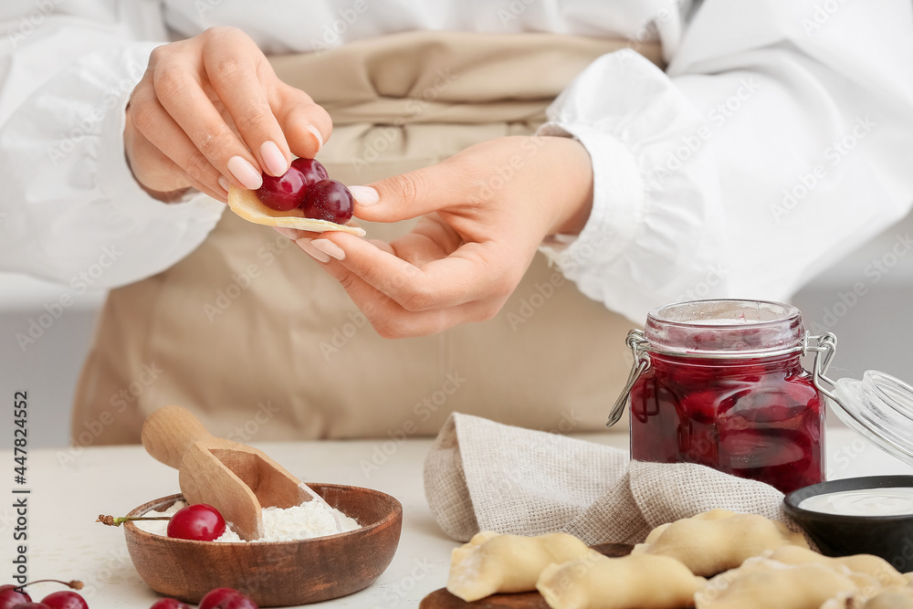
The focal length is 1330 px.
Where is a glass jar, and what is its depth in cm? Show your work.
Location: (728, 392)
Opposite edges: (629, 335), (823, 448)
Size in pixels = √((823 − 629)² + (448 − 335)²) = 225 px
Actual size ≈ 10.0 cm
Distance = focal length × actual size / size in pixels = 1330 × 10.0 / 225 = 59.1 cm
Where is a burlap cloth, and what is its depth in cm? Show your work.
Location: (570, 487)
Opposite edges: (425, 473), (781, 506)
Size in pixels = √((781 − 425)² + (506 − 473)²) = 358 px
Actual size ≈ 17.4 cm
Distance = focal length × actual size / size in pixels = 1330 × 17.4 / 358 = 64.6 cm
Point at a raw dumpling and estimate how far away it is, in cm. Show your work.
Location: (718, 540)
Opposite edges: (635, 546), (802, 535)
Size in pixels = √((802 − 635)² + (546 − 535)²) = 167 px
Actual size ≈ 6.7 cm
Distance = focal length × actual size / size in pixels = 1330 × 6.7 / 167 = 53.4 cm
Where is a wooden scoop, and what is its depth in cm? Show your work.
Location: (222, 470)
Opposite edges: (145, 423), (337, 525)
Size in pixels = √((337 − 145)² + (525 − 423)²) = 217 px
Actual size ≈ 10.2 cm
Distance = focal length × actual size / size in pixels = 1330 × 10.2 / 217 = 62.5 cm
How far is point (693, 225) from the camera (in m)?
0.80
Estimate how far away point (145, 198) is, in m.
0.82
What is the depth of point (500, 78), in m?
0.86
